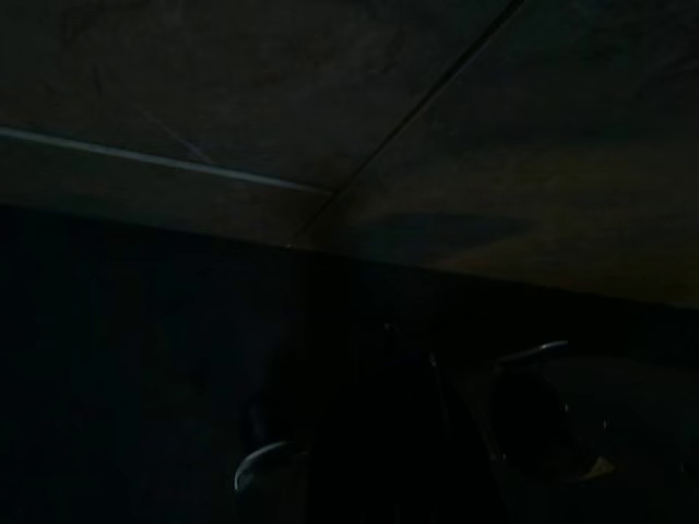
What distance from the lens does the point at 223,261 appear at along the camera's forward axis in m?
0.64

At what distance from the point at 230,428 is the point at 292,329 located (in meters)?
0.17

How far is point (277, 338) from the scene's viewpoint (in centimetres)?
66.9

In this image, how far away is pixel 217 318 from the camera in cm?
63.8

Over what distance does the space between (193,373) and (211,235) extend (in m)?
0.20

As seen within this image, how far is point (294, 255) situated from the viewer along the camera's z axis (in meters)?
0.68

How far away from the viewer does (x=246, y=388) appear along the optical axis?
2.114 ft

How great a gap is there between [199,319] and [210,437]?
0.548ft

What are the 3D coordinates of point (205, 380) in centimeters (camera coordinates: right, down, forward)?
(-21.7, 16.6, 62.4)

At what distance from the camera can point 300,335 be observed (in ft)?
2.23

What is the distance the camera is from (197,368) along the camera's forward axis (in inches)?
24.50

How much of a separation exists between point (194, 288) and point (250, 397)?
0.592 ft

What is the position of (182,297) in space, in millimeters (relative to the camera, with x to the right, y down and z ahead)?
(-249, 47, 622)

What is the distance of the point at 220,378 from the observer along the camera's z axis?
24.89 inches

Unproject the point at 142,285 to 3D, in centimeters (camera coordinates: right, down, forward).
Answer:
(-29.9, 2.9, 60.2)

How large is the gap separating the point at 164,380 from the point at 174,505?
0.17 m

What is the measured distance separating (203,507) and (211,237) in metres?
0.37

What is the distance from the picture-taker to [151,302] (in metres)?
0.61
